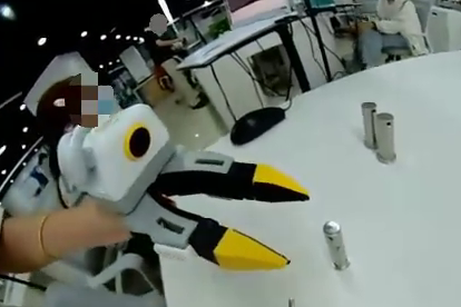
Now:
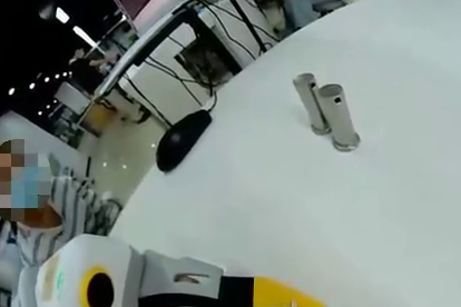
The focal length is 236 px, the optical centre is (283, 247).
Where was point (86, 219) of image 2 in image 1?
hidden
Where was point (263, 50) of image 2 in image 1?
[329, 75]
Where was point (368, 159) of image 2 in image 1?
[401, 174]
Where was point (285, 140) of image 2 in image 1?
[342, 146]
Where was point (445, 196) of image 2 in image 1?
[451, 208]
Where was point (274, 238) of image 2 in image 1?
[318, 208]
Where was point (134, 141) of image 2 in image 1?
[185, 123]
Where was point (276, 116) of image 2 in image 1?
[338, 128]
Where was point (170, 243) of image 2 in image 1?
hidden
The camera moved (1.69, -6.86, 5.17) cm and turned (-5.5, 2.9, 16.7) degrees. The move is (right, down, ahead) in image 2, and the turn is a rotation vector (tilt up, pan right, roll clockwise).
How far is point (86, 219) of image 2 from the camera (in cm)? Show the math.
Match in image 1: hidden, so can't triangulate
Depth by eye: about 53.8 cm
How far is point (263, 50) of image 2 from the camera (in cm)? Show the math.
Match in image 1: (329, 75)
Lens distortion: too large to triangulate
Depth by eye: about 132.6 cm
